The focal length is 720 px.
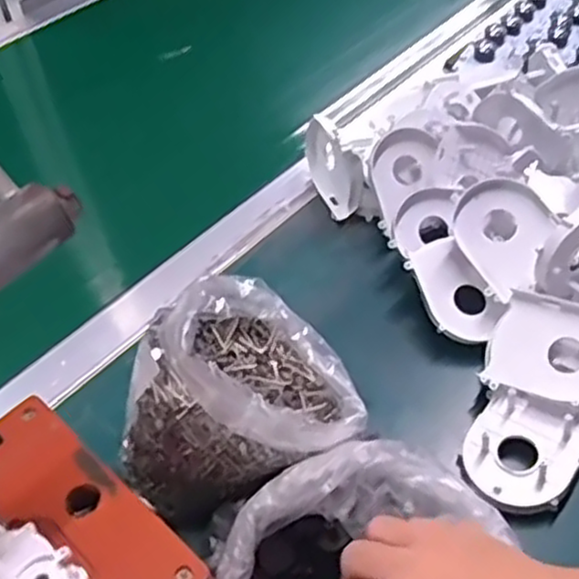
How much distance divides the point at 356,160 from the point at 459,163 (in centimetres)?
7.9

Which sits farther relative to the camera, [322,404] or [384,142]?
[384,142]

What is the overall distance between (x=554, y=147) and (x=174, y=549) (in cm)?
39.9

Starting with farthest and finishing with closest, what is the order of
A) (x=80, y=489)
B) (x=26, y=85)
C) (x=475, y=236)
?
(x=26, y=85), (x=475, y=236), (x=80, y=489)

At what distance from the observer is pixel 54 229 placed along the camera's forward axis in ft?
0.931

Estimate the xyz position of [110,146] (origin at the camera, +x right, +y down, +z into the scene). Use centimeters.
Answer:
(-27.5, -22.1, 111.8)

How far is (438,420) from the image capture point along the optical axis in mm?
467

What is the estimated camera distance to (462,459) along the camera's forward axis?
439 mm

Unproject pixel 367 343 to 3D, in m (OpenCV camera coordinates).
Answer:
(0.057, 0.040, 0.526)

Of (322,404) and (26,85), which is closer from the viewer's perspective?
(322,404)

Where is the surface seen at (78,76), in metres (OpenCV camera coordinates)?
(-0.308, -0.313, 1.061)

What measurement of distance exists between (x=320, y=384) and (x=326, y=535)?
3.25 inches

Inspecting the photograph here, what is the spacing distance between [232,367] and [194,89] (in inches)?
29.96

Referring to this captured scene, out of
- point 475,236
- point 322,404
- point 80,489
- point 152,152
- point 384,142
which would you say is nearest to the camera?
point 80,489

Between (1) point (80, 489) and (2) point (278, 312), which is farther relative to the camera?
(2) point (278, 312)

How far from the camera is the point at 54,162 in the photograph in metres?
0.957

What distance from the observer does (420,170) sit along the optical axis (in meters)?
0.556

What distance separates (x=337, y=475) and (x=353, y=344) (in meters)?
0.155

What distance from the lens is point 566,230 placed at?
449 mm

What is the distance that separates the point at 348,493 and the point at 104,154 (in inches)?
33.82

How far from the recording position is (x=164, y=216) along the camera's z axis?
117.1cm

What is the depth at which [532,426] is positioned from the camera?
44.1 centimetres

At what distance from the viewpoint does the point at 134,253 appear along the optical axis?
45.90 inches
